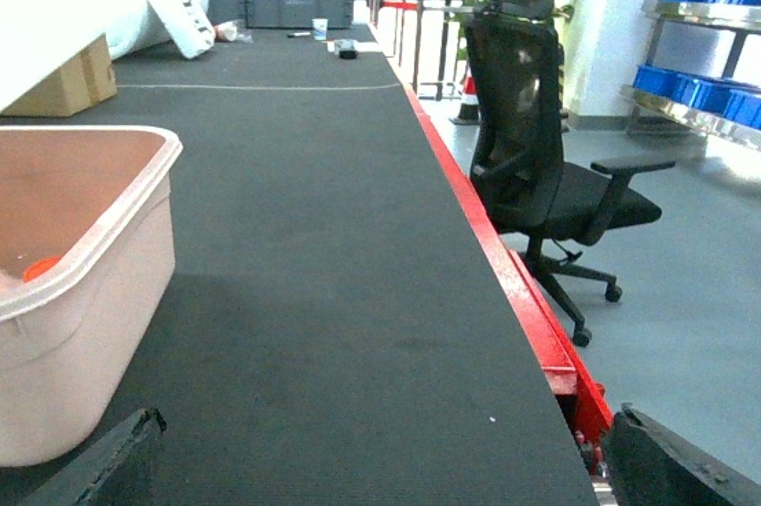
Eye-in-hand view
how far sideways is the box at 4,367 from the tool tip
(A) right 18.3 centimeters (B) left 18.3 centimeters

(B)

Approach-axis distance from fingertips to the box at 4,367, please.
(A) 15.5 centimeters (B) 23.2 centimeters

(A)

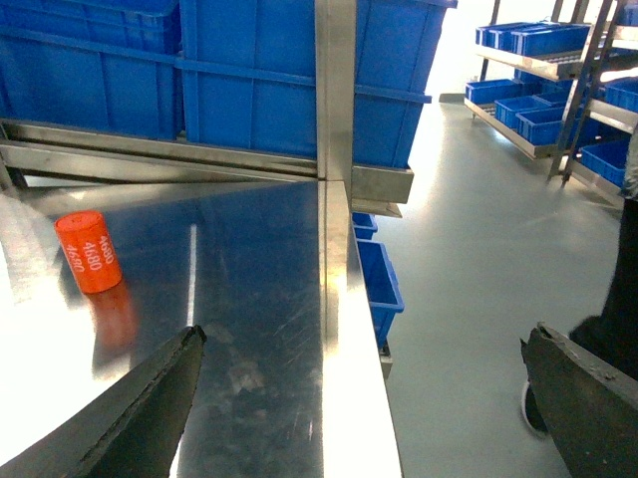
how far sideways is the orange disc at 83,233 from the tool tip
(A) left 26.7 centimeters (B) right 26.7 centimeters

(A)

Approach-axis distance from fingertips to the orange disc at 83,233, please.
(A) 14.0 centimeters (B) 28.9 centimeters

(B)

